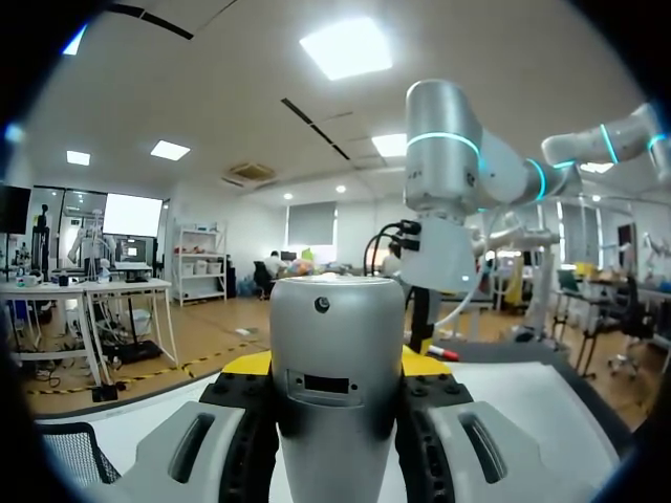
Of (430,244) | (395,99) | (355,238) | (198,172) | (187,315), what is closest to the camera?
(430,244)

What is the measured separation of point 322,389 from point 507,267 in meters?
4.881

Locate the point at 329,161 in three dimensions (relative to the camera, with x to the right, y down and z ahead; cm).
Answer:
(-19.0, -166.4, 354.3)

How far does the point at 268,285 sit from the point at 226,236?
1.490 m

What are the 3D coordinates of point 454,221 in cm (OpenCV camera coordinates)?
(12.8, -4.2, 22.5)

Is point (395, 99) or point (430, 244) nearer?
point (430, 244)

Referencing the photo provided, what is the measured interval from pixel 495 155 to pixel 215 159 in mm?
4005

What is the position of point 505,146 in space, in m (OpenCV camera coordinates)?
(0.252, -0.173, 0.236)

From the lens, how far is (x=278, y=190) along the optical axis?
4611 millimetres

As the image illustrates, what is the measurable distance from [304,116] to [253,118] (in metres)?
0.643

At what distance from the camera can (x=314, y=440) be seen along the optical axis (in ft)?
0.208

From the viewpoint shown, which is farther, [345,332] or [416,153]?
[416,153]

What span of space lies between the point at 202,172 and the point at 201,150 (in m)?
0.923

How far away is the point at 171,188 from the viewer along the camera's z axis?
143.99 inches

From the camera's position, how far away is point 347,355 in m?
0.066

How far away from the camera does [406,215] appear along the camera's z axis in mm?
4601

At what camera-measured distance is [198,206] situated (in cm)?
402.0

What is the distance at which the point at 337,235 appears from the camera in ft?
16.484

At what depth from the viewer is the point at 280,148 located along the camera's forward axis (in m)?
2.988

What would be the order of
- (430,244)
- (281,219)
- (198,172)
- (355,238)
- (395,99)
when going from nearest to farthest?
1. (430,244)
2. (395,99)
3. (198,172)
4. (355,238)
5. (281,219)

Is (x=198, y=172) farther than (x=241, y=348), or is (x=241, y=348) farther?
(x=198, y=172)

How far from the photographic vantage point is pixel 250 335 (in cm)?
243.0
